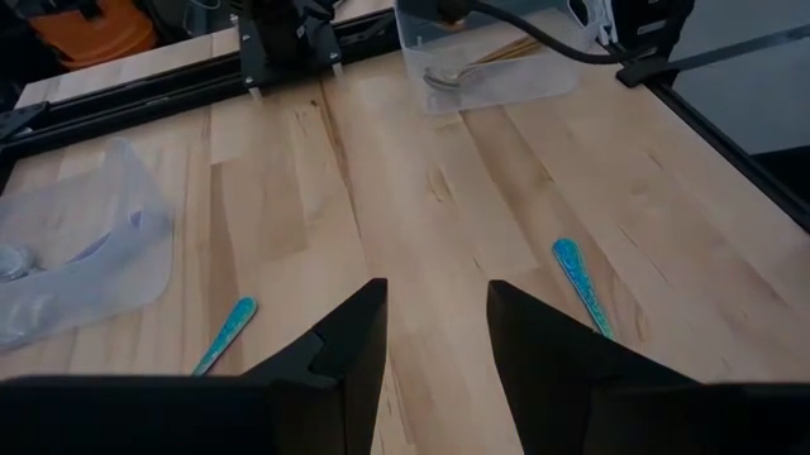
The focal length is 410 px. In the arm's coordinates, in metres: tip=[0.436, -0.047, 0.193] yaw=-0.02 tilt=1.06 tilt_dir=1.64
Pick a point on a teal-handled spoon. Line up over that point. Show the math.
Teal-handled spoon: pixel (246, 307)
Spot straight below the gripper: below the picture
Gap right in the picture: about -0.176 m
Gap up in the picture: about 0.114 m
Picture right, in the arm's axes = (cos(yaw), sin(yaw)) = (cos(-0.02), sin(-0.02)) = (1.000, -0.020)
Picture up, in the arm's axes = (-sin(yaw), cos(yaw)) = (0.020, 1.000)
Move = gap right * picture right + gap up * picture up = -0.176 * (1.000, -0.020) + 0.114 * (0.020, 1.000) = (-0.174, 0.118) m
Goal = tip + move = (0.436, -0.047) + (-0.174, 0.118) = (0.262, 0.071) m
Distance to move = sqrt((-0.174)^2 + 0.118^2) = 0.210 m
Already lined up (within 0.02 m)? 0.210 >= 0.02, so no
